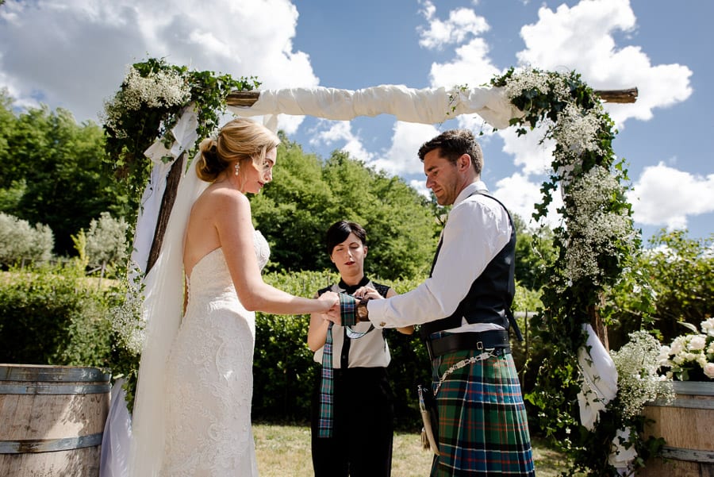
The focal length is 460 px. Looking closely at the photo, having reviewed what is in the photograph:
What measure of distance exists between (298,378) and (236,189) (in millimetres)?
5555

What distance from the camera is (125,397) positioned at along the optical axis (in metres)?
3.39

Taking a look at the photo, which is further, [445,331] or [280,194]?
[280,194]

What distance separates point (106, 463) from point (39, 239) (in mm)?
36625

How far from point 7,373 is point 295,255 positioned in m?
22.4

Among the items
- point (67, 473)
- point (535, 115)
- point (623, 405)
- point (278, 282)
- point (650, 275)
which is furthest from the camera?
point (278, 282)

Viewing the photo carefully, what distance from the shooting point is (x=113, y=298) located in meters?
3.70

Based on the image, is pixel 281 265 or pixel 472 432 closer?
pixel 472 432

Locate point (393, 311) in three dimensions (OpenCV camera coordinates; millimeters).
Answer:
(180, 365, 2324)

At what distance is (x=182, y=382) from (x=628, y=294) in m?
5.69

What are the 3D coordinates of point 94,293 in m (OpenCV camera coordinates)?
(-4.32, 0.90, 7.65)

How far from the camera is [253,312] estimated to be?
233cm

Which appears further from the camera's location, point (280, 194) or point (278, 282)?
point (280, 194)

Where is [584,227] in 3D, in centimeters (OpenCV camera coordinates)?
(173, -8, 353)

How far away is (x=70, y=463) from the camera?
2.39 metres

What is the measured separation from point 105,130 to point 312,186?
2258 centimetres

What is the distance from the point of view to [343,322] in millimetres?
2633

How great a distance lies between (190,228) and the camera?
2312 mm

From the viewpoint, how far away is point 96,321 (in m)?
7.31

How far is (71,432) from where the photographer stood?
7.88 feet

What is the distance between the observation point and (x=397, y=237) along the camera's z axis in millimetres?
24922

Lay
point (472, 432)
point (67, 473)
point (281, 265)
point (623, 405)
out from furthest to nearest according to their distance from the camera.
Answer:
point (281, 265)
point (623, 405)
point (67, 473)
point (472, 432)

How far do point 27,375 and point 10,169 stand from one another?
142 feet
